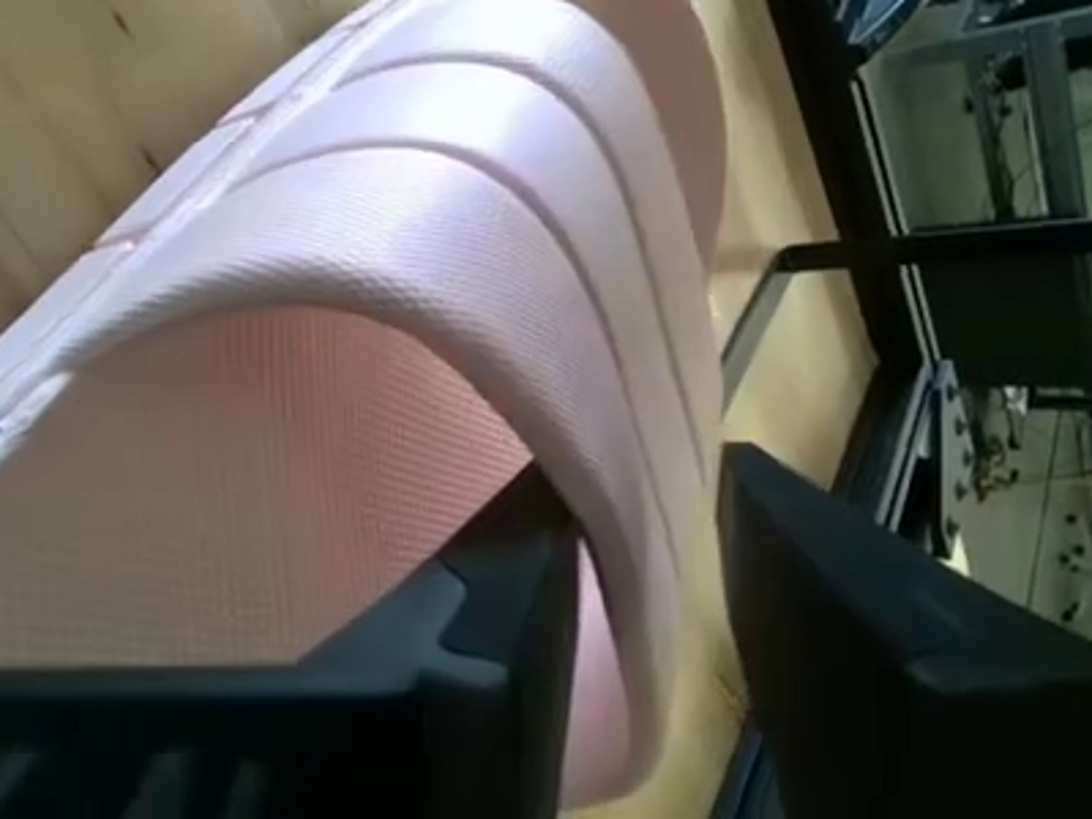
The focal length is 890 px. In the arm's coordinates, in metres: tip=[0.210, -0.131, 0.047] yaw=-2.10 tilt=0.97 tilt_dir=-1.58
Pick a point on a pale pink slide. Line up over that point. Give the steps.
Pale pink slide: at (372, 386)
Spot straight below the gripper: (660, 481)
Offset right in the image ≈ 0.006 m (as if seen from straight overhead; perspective puts the point's pixel left of the landing spot)
Offset up in the image ≈ 0.012 m
Image right, in the arm's axes = (cos(yaw), sin(yaw)) = (cos(-2.10), sin(-2.10)) = (-0.505, -0.863)
Image up, in the arm's axes = (-sin(yaw), cos(yaw)) = (0.863, -0.505)
Move = offset right × image right + offset up × image up = 0.006 × (-0.505, -0.863) + 0.012 × (0.863, -0.505) = (0.007, -0.011) m
Target = tip + move = (0.210, -0.131) + (0.007, -0.011) = (0.217, -0.142) m
Distance to move = √(0.007² + (-0.011)²) = 0.013 m
Lined up before the move (within 0.02 m)? 0.013 < 0.02, so yes
